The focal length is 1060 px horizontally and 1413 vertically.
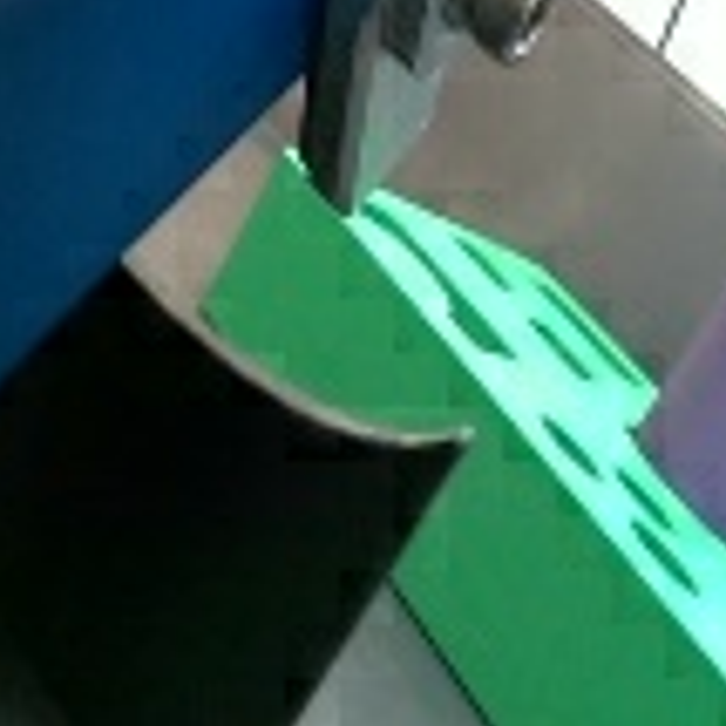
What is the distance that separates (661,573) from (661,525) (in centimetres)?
4.3

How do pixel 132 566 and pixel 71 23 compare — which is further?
pixel 132 566

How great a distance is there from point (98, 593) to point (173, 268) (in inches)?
7.83

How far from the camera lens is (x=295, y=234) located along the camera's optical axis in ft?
1.081

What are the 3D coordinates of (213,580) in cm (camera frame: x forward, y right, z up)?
(15.9, -2.2, -2.4)

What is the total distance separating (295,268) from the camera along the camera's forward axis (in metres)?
0.329

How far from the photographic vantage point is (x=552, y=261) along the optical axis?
0.569 m

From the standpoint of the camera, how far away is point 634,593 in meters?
0.278

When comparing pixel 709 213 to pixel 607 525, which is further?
pixel 709 213

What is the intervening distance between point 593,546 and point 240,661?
145mm

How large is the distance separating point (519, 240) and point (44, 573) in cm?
43.1

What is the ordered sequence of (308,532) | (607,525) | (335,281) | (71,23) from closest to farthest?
(71,23) → (308,532) → (607,525) → (335,281)

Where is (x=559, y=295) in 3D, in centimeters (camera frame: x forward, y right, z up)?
(51.7, 8.9, 2.5)

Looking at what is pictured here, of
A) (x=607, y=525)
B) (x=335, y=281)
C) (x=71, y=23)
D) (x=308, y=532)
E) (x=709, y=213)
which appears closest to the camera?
(x=71, y=23)

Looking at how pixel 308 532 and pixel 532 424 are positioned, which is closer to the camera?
pixel 308 532

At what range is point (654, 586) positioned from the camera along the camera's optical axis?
0.911 feet

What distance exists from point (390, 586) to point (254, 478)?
0.520ft

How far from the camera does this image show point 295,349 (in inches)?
12.90

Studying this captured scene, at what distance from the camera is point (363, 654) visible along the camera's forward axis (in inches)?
10.70

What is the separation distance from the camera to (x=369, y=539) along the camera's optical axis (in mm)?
151

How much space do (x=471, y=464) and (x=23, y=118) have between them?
0.708 feet

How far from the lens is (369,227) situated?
336 mm

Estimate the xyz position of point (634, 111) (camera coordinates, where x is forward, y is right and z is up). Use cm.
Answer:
(56.5, 13.6, 9.7)
